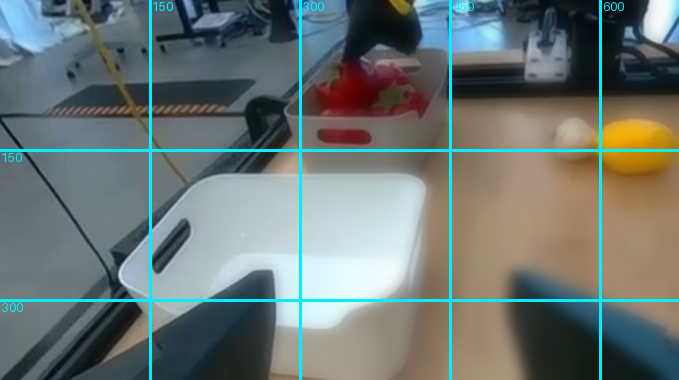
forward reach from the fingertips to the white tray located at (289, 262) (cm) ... 31.4
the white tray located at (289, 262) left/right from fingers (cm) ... 6.3 left
